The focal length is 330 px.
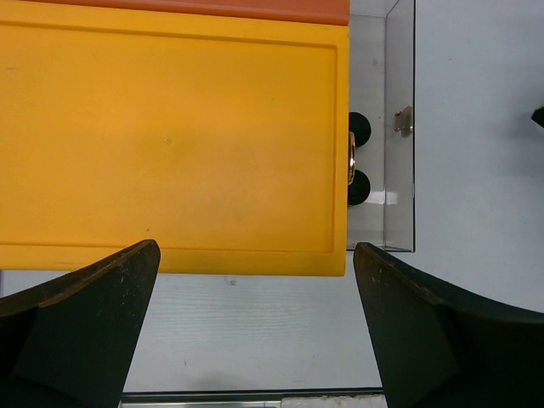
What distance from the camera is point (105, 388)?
0.335 ft

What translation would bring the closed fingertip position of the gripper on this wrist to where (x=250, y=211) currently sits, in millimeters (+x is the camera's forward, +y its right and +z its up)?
(58, -6, 16)

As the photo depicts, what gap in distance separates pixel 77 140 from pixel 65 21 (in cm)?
7.3

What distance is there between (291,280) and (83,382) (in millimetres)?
359

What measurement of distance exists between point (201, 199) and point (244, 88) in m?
0.075

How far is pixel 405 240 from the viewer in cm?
44.8

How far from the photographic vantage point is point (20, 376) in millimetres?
68

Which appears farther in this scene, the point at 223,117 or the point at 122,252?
the point at 223,117

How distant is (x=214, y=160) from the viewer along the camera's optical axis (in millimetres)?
207

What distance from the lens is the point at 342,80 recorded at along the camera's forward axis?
213 millimetres

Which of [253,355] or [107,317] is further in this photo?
[253,355]

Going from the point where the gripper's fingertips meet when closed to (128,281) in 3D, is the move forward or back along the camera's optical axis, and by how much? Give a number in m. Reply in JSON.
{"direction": "back", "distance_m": 0.031}

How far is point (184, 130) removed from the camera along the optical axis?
0.678 feet

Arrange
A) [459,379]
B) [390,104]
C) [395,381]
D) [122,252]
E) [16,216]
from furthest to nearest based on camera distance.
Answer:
[390,104]
[16,216]
[122,252]
[395,381]
[459,379]

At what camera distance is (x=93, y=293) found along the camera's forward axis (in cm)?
9.5

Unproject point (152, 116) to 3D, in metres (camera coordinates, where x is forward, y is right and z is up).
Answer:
(0.205, -0.072, 0.058)

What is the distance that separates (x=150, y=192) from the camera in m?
0.203

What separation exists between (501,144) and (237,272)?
17.92 inches

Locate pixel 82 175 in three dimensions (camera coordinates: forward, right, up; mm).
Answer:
(200, -113, 21)

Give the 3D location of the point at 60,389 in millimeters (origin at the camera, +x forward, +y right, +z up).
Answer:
(81, -51, -44)

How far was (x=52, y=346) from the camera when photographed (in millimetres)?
77

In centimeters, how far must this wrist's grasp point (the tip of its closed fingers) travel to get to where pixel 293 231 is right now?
6.2

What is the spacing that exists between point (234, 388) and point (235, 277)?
0.467 ft

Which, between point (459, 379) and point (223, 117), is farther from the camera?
point (223, 117)

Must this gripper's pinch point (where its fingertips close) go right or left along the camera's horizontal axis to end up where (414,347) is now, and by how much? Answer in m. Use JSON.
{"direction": "right", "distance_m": 0.045}

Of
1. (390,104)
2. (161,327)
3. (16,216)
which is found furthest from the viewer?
(390,104)

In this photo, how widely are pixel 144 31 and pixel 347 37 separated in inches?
5.05
